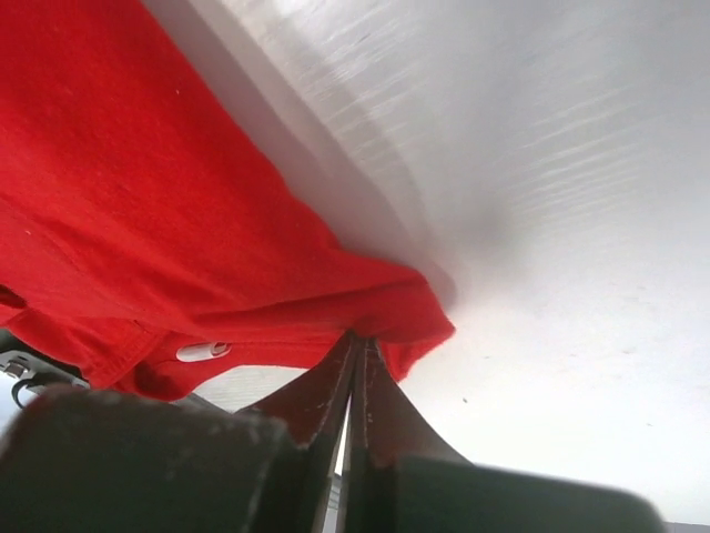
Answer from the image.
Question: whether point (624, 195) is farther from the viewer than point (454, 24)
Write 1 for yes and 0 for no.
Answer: 1

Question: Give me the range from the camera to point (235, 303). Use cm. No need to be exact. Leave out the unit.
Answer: 15

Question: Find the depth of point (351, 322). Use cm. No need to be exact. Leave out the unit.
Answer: 15

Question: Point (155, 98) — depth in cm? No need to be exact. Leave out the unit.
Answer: 11

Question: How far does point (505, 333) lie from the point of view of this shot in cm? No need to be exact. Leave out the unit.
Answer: 18

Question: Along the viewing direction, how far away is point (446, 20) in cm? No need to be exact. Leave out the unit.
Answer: 9

